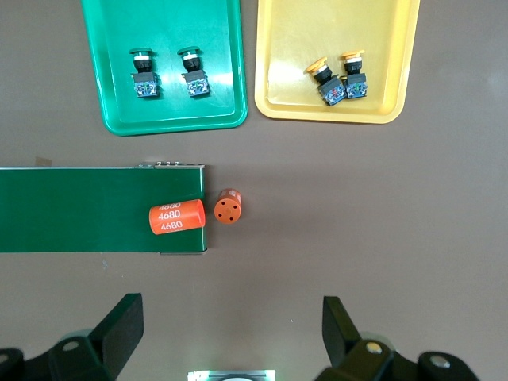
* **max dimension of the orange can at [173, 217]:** 9.0 cm.
